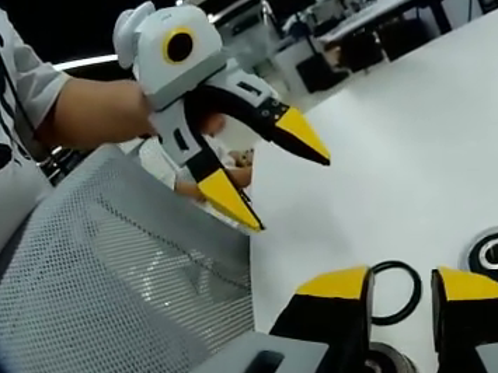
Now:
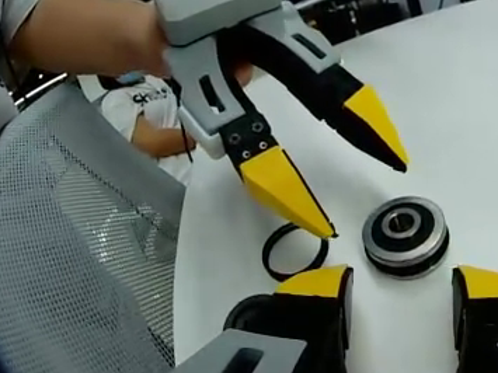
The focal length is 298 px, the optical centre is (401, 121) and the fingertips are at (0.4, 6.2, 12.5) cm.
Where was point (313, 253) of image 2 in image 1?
[409, 290]
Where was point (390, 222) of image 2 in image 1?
[486, 252]
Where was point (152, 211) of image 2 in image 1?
[202, 255]
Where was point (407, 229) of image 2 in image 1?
out of view
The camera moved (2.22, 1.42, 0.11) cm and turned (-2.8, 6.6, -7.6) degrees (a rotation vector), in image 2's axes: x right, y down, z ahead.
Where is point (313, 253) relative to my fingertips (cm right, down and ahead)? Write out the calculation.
Match in image 1: (409, 290)
Lens distortion: too large to triangulate
Estimated depth ≈ 15.4 cm
Right of the camera ≈ -5.0 cm
Down from the camera ≈ 7.6 cm
Offset = (right, down, depth) - fingertips = (-5.0, 7.6, 15.4) - (0.4, 6.2, 12.5) = (-5.4, 1.4, 2.9) cm
Would the fingertips close on that exact spot? no
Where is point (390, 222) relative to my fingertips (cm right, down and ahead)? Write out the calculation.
Match in image 1: (486, 252)
Lens distortion: too large to triangulate
Estimated depth ≈ 13.9 cm
Right of the camera ≈ -0.5 cm
Down from the camera ≈ 4.9 cm
Offset = (right, down, depth) - fingertips = (-0.5, 4.9, 13.9) - (0.4, 6.2, 12.5) = (-0.9, -1.3, 1.4) cm
Would the fingertips close on that exact spot? maybe
